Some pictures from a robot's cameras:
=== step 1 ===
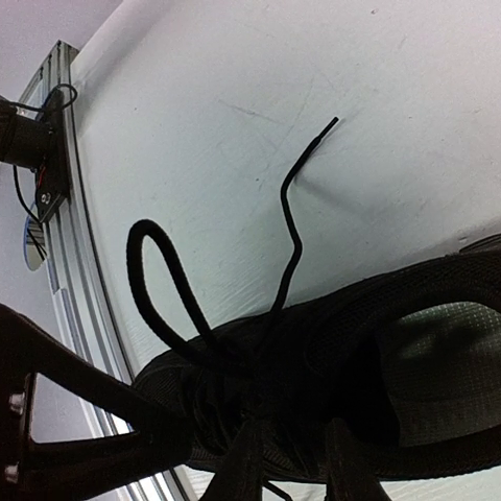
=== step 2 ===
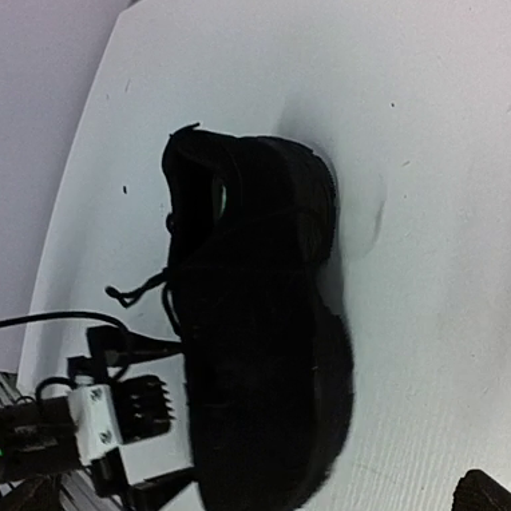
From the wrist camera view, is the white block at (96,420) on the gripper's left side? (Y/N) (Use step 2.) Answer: Y
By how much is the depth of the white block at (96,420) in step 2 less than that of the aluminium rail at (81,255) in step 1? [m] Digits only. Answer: 0.091
